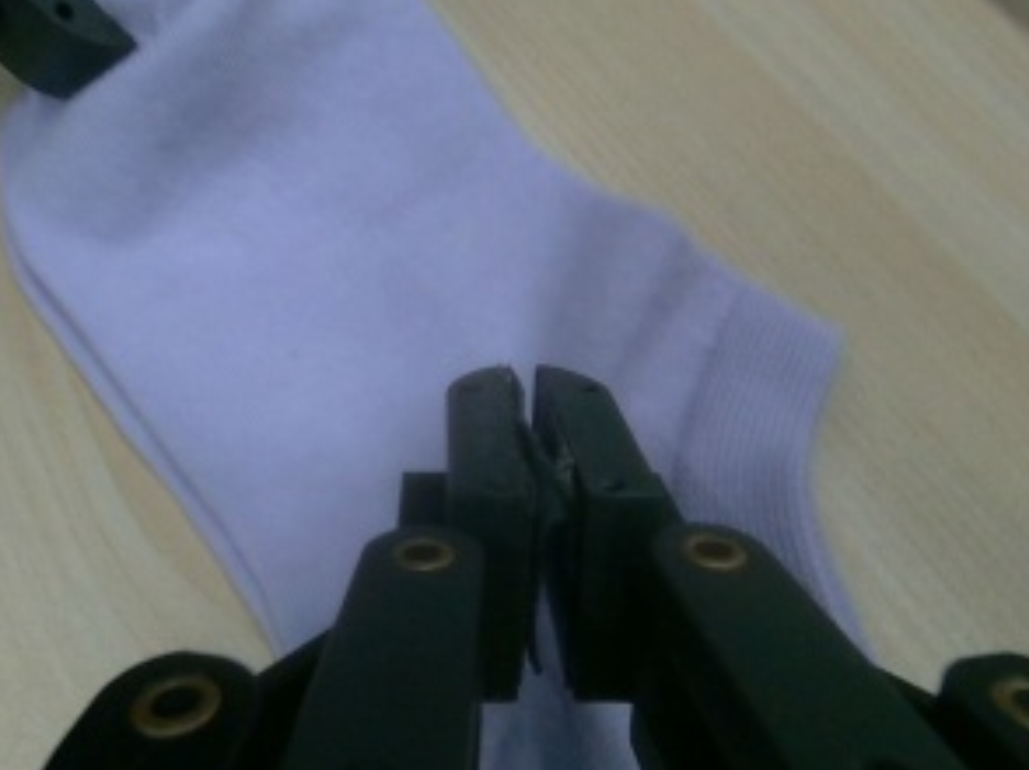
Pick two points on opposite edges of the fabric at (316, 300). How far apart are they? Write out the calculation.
Actual size: about 12.2 cm
Edge pixels: (38, 311), (751, 284)
Size in pixels = sqrt((751 - 38)^2 + (311 - 284)^2) = 714 px
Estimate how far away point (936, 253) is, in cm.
13.4
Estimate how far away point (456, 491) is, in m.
0.07
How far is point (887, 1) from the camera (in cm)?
15.6
